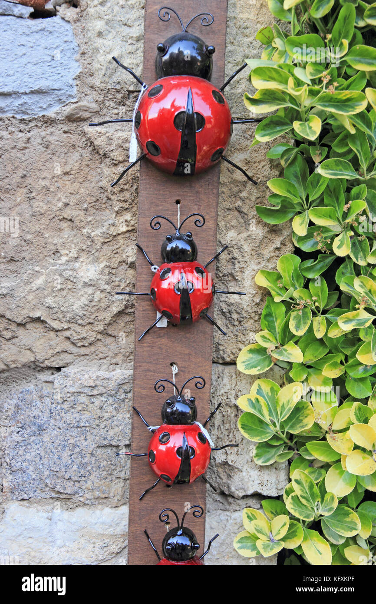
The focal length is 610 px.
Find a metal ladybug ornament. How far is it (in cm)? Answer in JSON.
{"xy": [182, 108], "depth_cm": 68.4}
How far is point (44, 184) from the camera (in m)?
0.772
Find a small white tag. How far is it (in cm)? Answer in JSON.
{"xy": [133, 130], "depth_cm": 73.1}
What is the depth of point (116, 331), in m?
0.790
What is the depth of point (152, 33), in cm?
73.5
